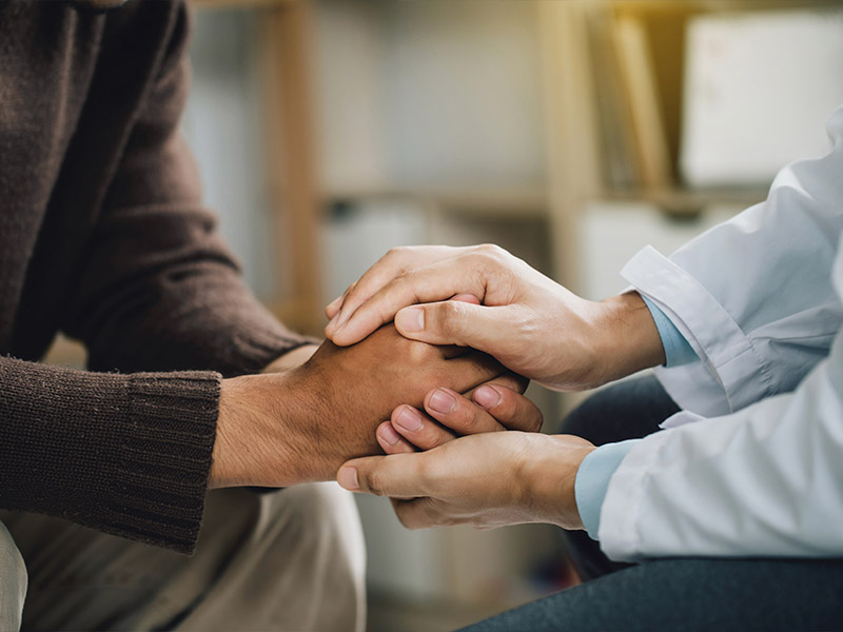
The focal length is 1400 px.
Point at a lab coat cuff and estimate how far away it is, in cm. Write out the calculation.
Location: (701, 326)
Endpoints: (640, 252), (762, 395)
Size in pixels = sqrt((762 - 640)^2 + (395 - 252)^2) = 188 px
True size: about 13.4 cm
Distance from the camera = focal length * true size / size in pixels = 1400 * 13.4 / 188 = 99.8 cm
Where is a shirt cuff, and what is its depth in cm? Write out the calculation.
Location: (598, 481)
Endpoints: (583, 524), (612, 443)
Size in pixels = sqrt((612 - 583)^2 + (524 - 443)^2) = 86 px
True size: about 5.1 cm
Distance from the camera = focal length * true size / size in pixels = 1400 * 5.1 / 86 = 83.0 cm
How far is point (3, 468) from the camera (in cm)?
93.5
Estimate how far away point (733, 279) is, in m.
0.995
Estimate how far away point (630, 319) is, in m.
1.017
